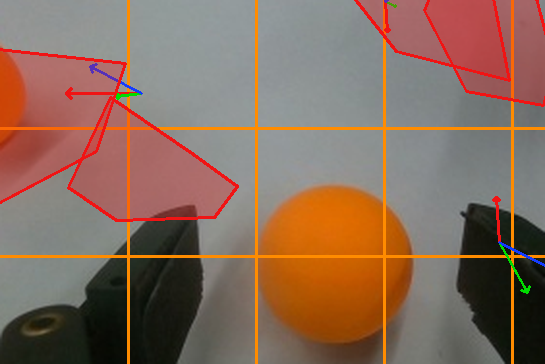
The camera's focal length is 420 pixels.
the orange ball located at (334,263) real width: 1.5 in
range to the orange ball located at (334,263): 3.6 in
